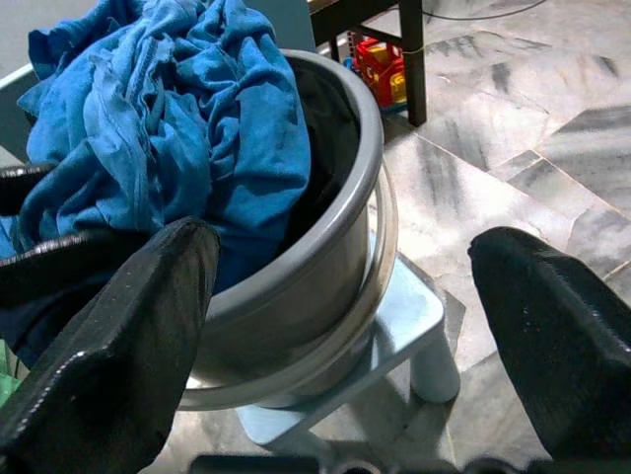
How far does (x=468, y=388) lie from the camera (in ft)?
2.34

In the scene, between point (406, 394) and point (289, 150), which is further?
point (406, 394)

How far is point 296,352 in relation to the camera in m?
0.31

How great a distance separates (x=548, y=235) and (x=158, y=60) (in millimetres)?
850

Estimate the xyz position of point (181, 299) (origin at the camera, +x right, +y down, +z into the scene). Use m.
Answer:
(-0.026, 0.013, 0.078)

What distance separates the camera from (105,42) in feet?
0.97

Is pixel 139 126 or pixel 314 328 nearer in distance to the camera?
pixel 139 126

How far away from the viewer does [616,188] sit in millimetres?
876

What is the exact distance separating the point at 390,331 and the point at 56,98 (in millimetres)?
433

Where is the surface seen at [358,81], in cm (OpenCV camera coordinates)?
(3.7, -13.1, 33.8)

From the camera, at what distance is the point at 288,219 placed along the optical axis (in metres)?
0.27

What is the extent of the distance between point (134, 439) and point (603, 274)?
3.038 ft

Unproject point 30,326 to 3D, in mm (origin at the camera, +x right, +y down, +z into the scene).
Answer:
(-146, 47, 203)

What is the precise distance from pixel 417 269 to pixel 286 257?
682 mm

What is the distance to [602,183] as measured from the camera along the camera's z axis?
2.930 feet

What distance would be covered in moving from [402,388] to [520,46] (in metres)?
1.14

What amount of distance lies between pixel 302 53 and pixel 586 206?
0.78m

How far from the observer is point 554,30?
1.27 meters

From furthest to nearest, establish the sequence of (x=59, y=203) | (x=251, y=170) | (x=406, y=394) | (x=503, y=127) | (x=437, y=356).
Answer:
(x=503, y=127), (x=406, y=394), (x=437, y=356), (x=251, y=170), (x=59, y=203)

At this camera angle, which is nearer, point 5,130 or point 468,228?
point 5,130

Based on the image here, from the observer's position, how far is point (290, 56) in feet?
1.27

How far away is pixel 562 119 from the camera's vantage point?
103.0cm

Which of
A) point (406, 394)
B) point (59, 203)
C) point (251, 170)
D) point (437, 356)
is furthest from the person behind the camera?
point (406, 394)
